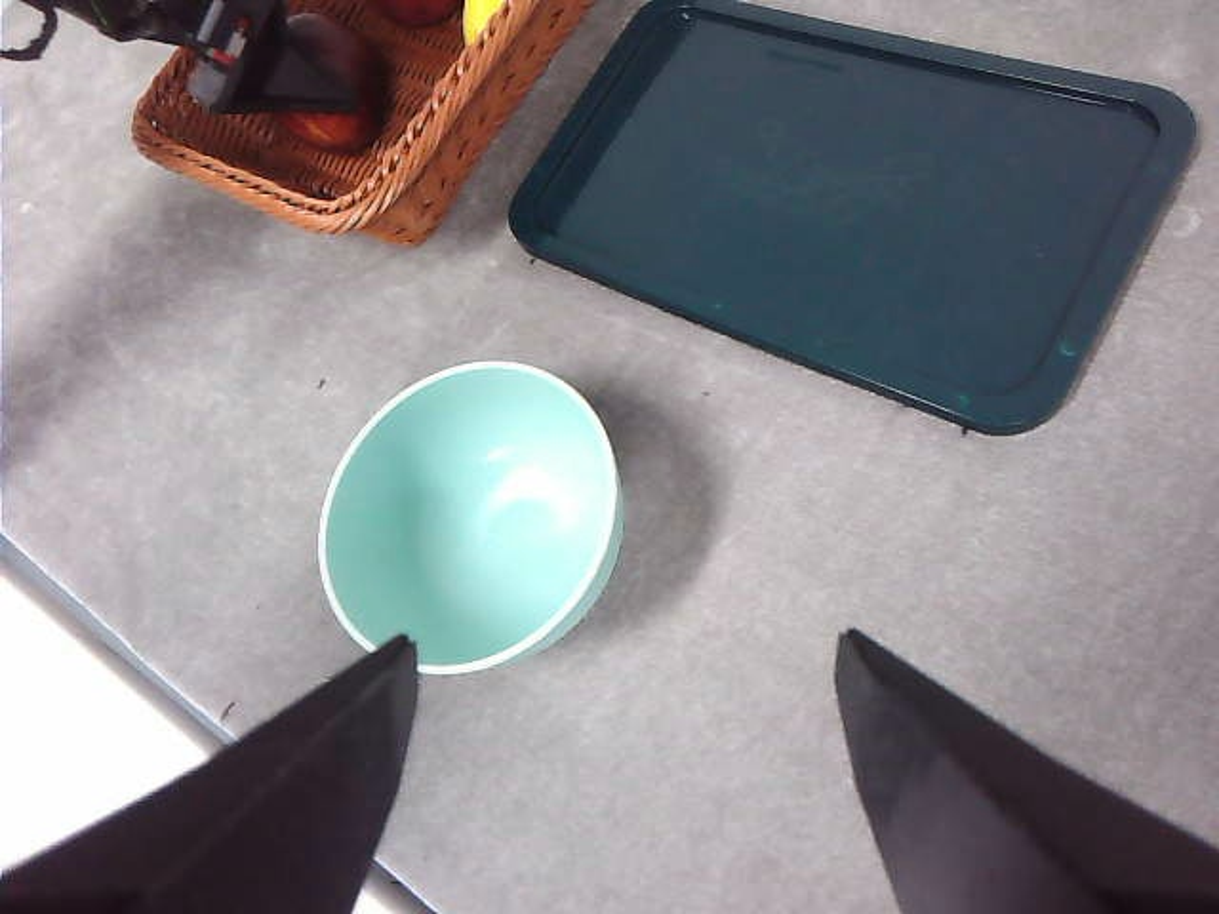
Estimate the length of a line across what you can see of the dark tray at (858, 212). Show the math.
Actual size ≈ 26.9 cm
Opposite edges: (595, 76), (1127, 283)
Size in the image = √((1127 − 595)² + (283 − 76)²) = 571 px
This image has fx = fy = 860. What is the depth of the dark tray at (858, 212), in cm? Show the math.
Depth = focal length × actual size ÷ size in the image = 860 × 26.9 ÷ 571 = 40.5 cm
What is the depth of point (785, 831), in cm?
29.5
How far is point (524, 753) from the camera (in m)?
0.33
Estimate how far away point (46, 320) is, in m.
0.51
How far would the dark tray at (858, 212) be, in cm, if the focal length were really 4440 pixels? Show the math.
Depth = focal length × actual size ÷ size in the image = 4440 × 26.9 ÷ 571 = 209.2 cm
